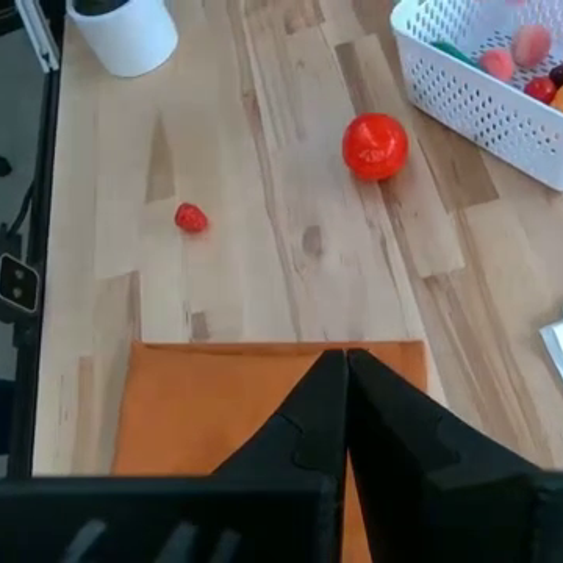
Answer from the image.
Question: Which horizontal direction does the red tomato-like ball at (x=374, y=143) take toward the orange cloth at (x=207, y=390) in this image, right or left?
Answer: left

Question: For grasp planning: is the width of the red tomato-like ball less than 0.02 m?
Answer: nope

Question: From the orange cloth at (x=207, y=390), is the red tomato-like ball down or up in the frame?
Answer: up

